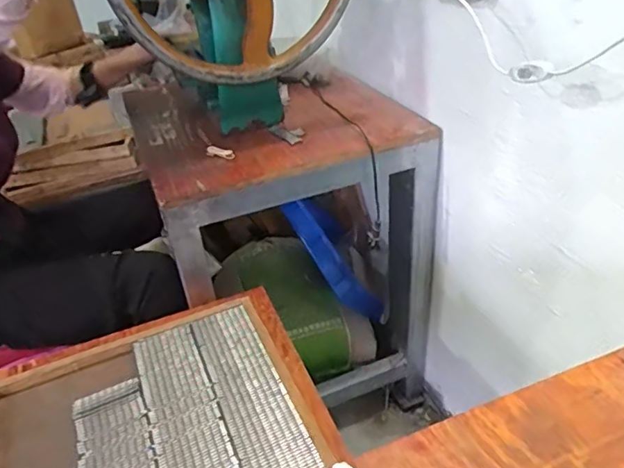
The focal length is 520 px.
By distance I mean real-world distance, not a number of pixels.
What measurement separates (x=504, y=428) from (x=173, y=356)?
482 mm

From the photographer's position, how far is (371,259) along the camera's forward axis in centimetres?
125.4

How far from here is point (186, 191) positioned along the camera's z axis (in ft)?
2.654

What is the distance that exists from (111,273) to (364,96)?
1.948ft

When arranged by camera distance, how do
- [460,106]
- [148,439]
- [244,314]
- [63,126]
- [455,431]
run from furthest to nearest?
[63,126] → [460,106] → [244,314] → [148,439] → [455,431]

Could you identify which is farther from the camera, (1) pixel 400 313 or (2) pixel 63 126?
(2) pixel 63 126

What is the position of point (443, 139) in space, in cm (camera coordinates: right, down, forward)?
(23.7, -17.1, 93.5)

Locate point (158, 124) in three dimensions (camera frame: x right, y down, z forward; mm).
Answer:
(-303, -216, 1015)

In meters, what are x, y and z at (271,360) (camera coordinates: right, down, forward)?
(-0.058, 0.179, 0.737)

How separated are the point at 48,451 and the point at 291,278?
2.362ft

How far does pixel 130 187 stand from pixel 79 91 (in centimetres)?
27.1

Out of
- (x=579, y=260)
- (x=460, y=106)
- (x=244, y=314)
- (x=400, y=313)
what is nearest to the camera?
(x=579, y=260)

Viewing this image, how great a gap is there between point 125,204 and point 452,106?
76.8 cm

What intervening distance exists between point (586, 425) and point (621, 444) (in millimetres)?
25

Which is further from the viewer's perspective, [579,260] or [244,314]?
[244,314]

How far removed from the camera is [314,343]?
122.1 centimetres

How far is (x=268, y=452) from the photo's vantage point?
0.610 metres

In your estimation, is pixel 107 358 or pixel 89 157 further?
pixel 89 157

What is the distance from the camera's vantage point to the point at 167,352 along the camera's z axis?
0.749 m

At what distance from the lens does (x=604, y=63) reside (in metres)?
0.583

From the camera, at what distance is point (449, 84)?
89.9 centimetres

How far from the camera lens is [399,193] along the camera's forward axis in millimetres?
1022

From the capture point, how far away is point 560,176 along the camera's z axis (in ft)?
2.275
